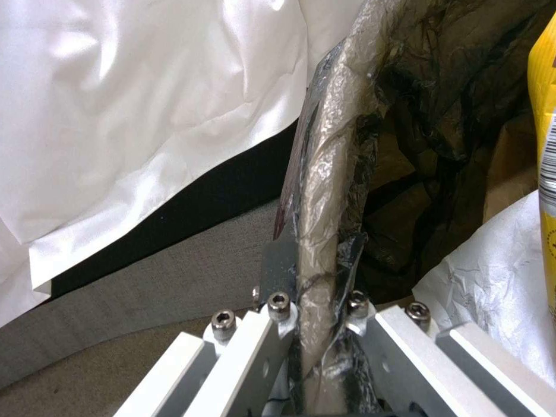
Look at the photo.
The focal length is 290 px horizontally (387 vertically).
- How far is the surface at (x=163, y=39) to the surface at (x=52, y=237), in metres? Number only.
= 0.154
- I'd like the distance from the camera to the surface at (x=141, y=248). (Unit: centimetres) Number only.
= 41.2
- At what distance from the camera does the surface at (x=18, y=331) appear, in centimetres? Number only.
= 49.7
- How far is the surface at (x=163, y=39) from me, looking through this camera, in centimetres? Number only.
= 22.5
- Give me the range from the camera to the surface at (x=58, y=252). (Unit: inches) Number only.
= 9.5
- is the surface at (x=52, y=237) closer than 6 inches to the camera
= nope
